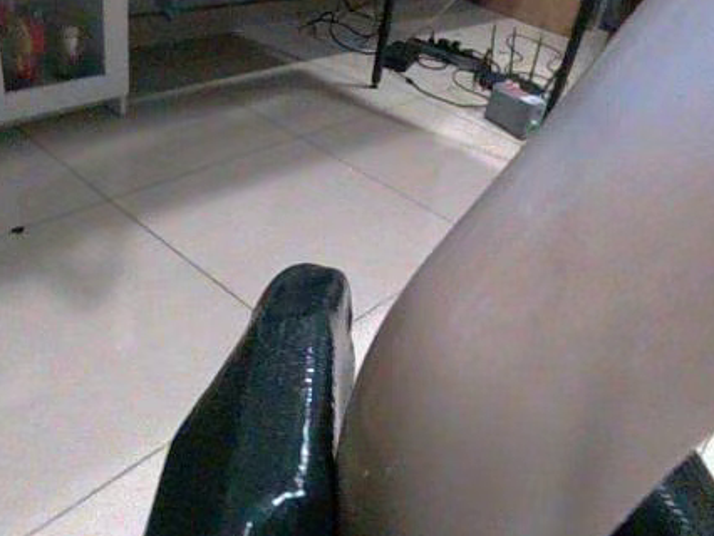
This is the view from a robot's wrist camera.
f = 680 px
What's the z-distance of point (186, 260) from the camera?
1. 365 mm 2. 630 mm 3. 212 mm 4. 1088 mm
4
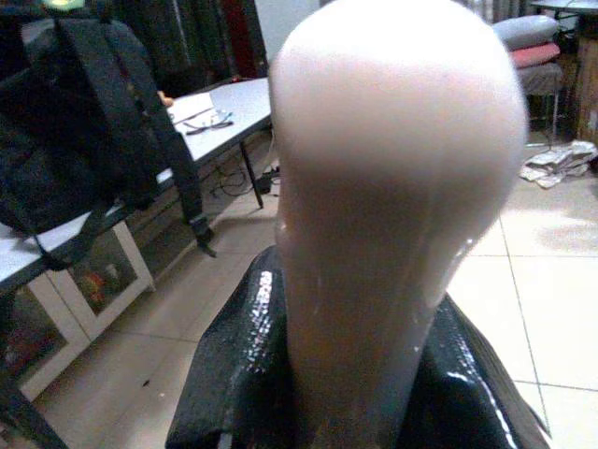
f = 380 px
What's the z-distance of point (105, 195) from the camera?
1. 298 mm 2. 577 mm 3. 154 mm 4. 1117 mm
2
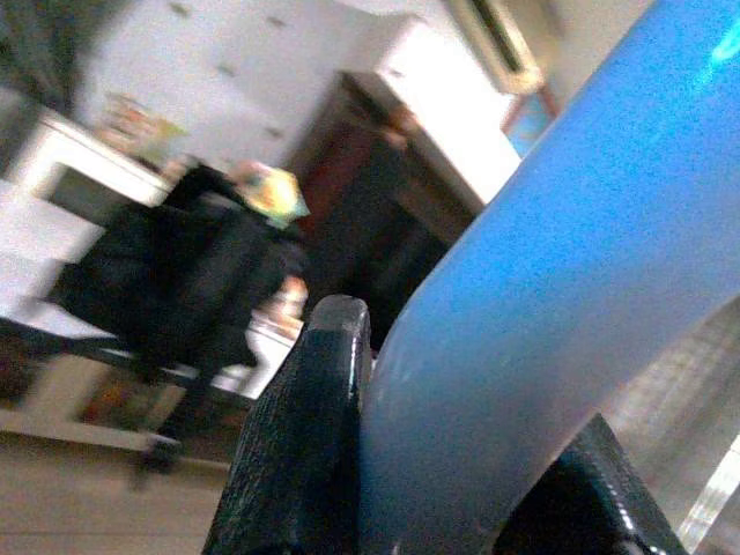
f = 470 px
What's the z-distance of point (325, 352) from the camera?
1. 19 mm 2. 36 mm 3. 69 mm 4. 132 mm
3
